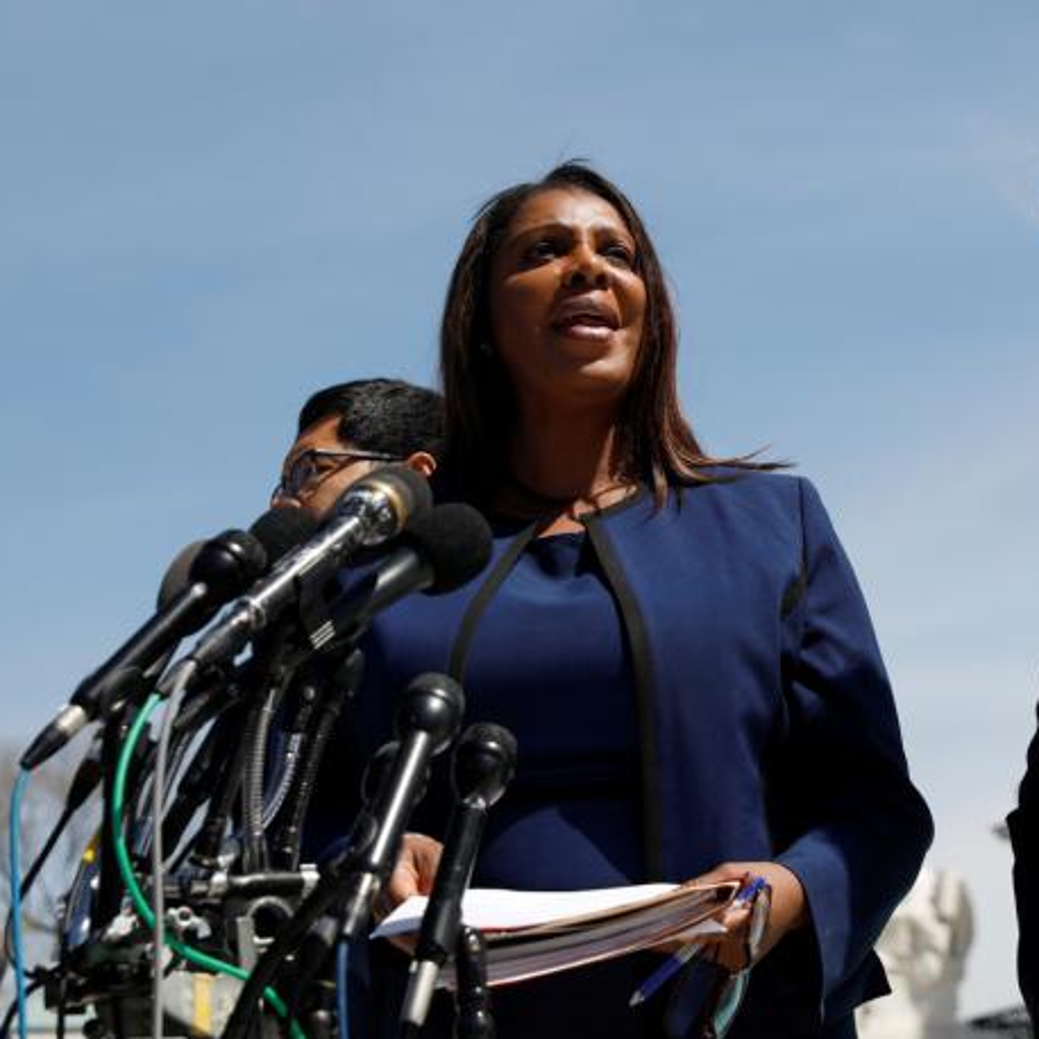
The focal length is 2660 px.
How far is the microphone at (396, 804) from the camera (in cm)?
312.1
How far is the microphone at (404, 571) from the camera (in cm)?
338.3
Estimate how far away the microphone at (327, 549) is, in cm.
322.1
